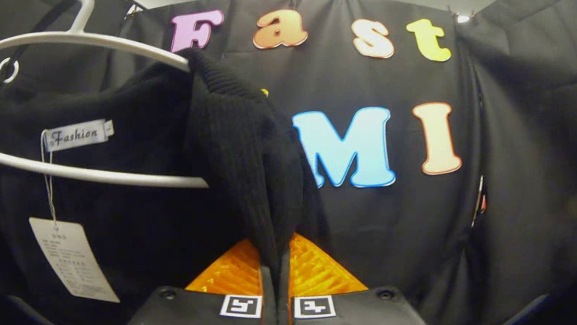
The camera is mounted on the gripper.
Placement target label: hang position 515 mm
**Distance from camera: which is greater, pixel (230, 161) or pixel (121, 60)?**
pixel (121, 60)

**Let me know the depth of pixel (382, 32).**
859 millimetres

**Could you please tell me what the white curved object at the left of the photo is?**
It is a clothes hanger.

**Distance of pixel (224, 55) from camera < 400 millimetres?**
no

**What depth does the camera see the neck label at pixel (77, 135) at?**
105 millimetres

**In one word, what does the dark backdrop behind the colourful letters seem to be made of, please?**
Fabric

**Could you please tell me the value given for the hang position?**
515 mm

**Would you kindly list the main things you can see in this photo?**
I can see a black garment with tags on a white hanger, colourful letters on a dark backdrop, and a gripper with orange fingers and black-and-white markers.

